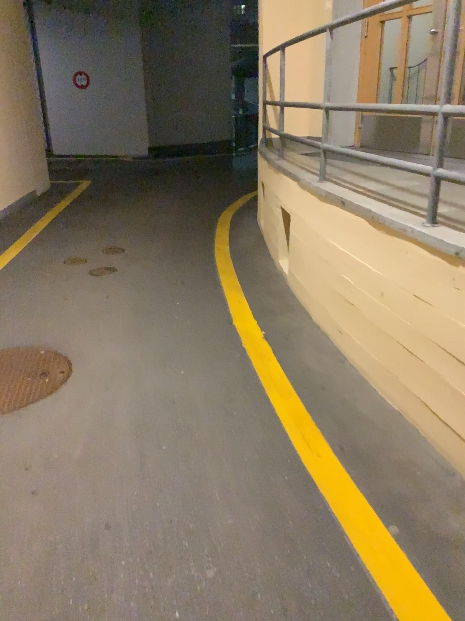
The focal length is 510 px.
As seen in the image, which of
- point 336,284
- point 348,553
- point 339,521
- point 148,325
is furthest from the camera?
point 148,325

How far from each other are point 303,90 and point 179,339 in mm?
2359

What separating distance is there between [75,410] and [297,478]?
1.20m

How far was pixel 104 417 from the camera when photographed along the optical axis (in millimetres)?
2566

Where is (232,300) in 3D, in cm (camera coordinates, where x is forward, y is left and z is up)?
(356, -1, 2)

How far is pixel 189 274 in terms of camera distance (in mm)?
4523

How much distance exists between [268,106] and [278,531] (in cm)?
378

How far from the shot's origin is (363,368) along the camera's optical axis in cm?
283

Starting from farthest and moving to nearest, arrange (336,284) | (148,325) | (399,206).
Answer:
1. (148,325)
2. (336,284)
3. (399,206)

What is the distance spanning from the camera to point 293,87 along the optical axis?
4.33 metres

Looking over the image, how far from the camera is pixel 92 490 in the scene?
2.09 m

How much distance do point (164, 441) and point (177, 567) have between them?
0.71 meters

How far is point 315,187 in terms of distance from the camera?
338cm

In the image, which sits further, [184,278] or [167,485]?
[184,278]

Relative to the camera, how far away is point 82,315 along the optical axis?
374cm

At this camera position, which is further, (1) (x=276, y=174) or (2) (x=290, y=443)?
(1) (x=276, y=174)

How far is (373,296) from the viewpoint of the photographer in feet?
8.77

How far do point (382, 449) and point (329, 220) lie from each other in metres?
1.47

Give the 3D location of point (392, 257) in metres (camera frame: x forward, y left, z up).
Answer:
(2.44, -0.76, 0.22)

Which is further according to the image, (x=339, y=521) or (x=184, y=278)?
(x=184, y=278)

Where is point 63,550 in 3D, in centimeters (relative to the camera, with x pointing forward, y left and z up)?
(181, 59, -87)

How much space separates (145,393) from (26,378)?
2.40 ft

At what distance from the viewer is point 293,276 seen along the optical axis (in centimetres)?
408
